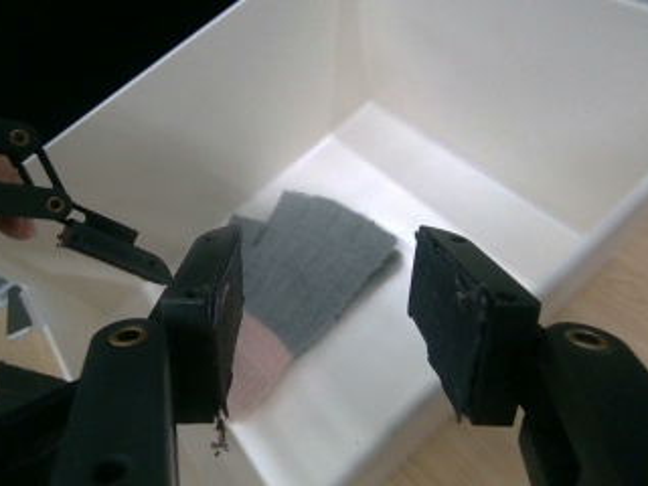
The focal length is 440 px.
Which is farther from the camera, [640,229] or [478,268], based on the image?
[640,229]

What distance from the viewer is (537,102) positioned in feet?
0.820

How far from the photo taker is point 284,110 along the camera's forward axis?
31.4 centimetres

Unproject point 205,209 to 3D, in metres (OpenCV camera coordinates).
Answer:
(-0.087, -0.024, 0.315)

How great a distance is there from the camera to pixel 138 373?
0.058 metres

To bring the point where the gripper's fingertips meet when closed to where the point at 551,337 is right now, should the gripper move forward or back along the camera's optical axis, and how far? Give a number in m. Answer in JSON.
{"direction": "back", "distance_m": 0.040}

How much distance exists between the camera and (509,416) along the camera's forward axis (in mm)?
80

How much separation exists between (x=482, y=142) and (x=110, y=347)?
286 mm

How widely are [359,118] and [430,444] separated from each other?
0.793 feet

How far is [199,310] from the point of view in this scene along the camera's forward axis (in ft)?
0.229

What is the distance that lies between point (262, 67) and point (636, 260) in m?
0.256

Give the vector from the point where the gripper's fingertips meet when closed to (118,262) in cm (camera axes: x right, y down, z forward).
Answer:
(-7.0, -0.2, 3.4)

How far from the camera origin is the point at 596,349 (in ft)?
0.230

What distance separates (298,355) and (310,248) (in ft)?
0.243

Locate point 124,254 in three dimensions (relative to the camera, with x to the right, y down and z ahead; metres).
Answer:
(-0.069, 0.004, 0.147)

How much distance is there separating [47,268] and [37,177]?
6.1cm

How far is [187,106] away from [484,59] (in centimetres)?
17.3

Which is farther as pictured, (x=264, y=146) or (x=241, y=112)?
(x=264, y=146)

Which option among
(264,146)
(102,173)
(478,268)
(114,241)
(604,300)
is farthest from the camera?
(264,146)

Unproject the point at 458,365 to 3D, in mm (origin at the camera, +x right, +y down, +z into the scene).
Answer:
(25, 23, 83)

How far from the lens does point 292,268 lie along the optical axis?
0.303m

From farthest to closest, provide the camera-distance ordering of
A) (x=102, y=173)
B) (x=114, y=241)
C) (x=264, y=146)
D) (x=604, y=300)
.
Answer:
1. (x=264, y=146)
2. (x=604, y=300)
3. (x=102, y=173)
4. (x=114, y=241)

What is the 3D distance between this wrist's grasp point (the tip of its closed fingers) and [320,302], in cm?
18.0

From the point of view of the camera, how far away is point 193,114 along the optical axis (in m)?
0.263

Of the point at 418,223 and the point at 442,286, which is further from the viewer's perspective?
the point at 418,223

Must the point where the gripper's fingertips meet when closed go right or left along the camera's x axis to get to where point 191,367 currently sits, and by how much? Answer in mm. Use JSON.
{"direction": "left", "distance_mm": 21}

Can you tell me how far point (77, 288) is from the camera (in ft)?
0.891
